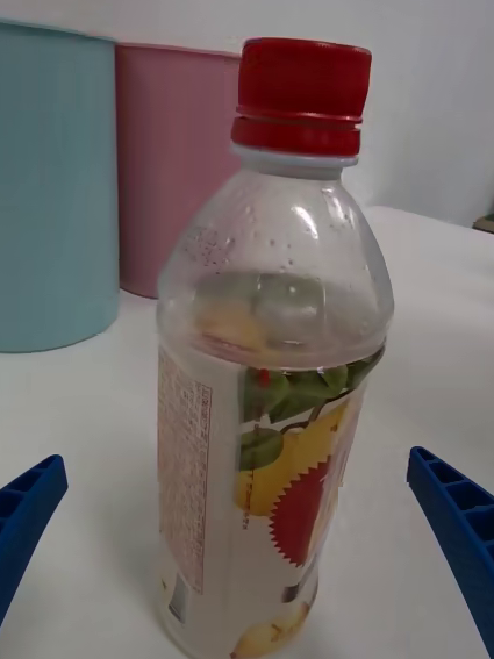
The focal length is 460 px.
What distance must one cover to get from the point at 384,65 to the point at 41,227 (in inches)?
28.31

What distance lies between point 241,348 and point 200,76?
0.341 m

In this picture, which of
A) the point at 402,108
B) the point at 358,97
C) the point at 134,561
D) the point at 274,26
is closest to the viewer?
the point at 358,97

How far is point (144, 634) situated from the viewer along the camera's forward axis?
0.599 ft

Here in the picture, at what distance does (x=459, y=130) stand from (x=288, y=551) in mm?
1226

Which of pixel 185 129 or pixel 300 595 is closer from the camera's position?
pixel 300 595

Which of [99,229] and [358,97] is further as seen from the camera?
[99,229]

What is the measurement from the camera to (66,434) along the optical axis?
0.285 meters

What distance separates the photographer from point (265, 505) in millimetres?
132

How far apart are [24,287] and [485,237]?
0.766 metres

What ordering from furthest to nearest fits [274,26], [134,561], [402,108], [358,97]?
[402,108] > [274,26] > [134,561] > [358,97]

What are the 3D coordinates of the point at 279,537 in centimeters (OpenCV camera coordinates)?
(1.0, 6.4, 14.0)

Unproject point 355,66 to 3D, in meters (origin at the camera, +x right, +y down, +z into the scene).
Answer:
(0.023, -0.056, 0.097)

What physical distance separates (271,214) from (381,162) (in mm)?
904

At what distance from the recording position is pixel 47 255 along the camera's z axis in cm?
33.1

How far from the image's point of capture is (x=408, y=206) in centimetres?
107.9

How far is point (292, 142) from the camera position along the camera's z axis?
102 mm

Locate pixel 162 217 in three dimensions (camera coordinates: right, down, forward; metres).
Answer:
(-0.080, -0.104, 0.428)

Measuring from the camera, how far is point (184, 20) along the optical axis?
504mm

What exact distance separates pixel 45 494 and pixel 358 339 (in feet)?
0.322

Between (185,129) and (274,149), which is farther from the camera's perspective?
(185,129)

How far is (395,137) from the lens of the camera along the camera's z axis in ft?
3.013

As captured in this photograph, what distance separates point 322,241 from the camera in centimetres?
10.7
